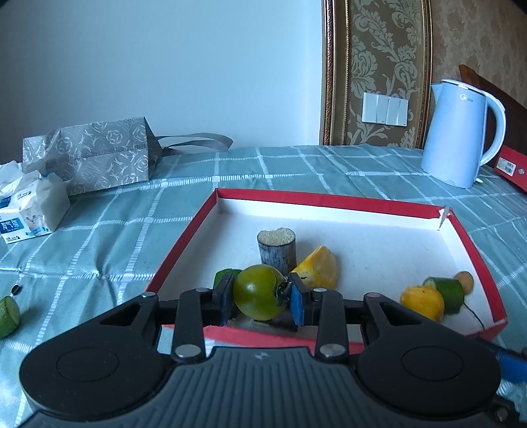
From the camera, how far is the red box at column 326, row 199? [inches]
11.7 in.

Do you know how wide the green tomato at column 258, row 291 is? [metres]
0.033 m.

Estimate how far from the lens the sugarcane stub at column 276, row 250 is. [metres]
0.215 m.

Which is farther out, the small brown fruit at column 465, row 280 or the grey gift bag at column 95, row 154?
The grey gift bag.

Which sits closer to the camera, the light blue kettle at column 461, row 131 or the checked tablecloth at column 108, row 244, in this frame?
The checked tablecloth.

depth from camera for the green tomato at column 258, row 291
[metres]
0.128 m.

